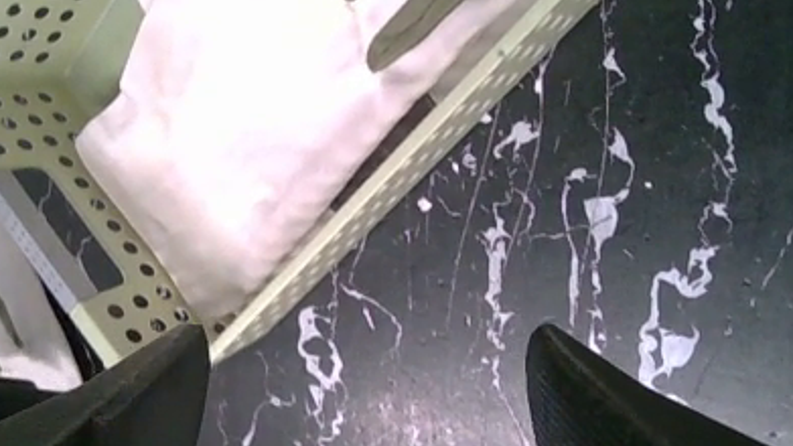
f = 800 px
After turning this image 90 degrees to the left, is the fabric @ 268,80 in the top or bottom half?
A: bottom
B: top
A
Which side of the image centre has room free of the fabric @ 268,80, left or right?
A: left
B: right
B
